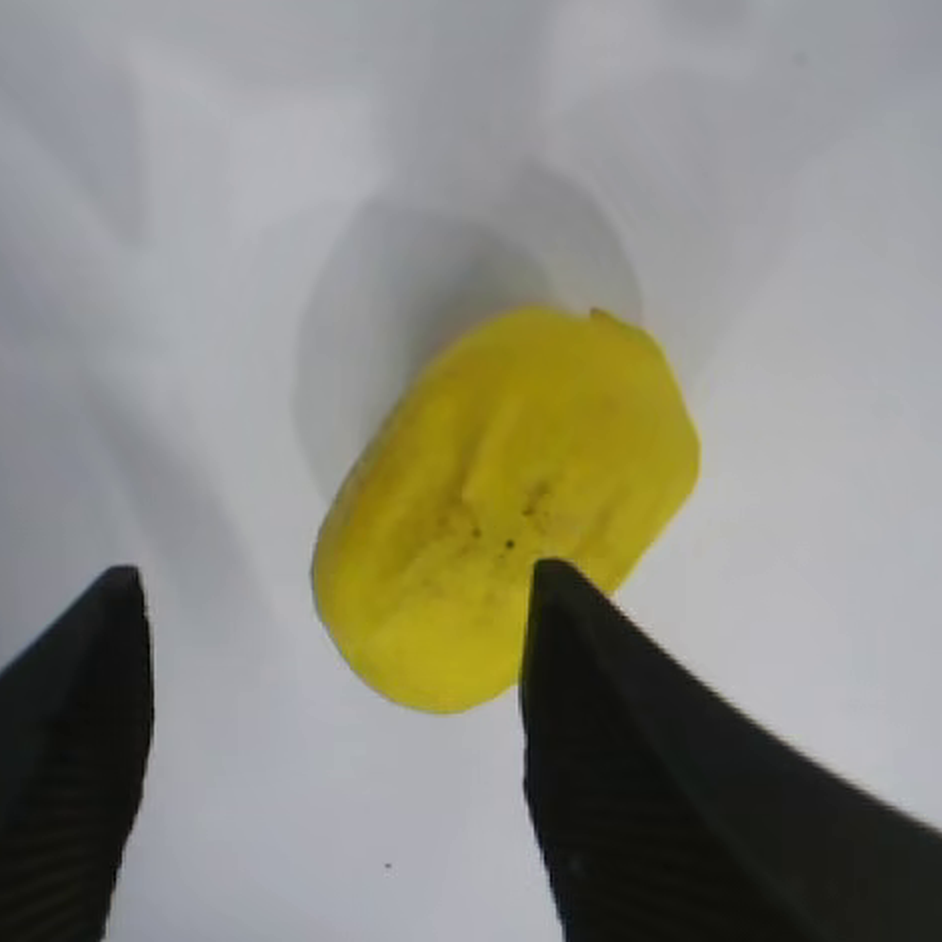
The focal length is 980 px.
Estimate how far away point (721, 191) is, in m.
0.156
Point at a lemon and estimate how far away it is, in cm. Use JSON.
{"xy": [541, 441], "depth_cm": 14.0}
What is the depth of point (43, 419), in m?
0.200
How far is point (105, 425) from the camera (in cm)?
19.7
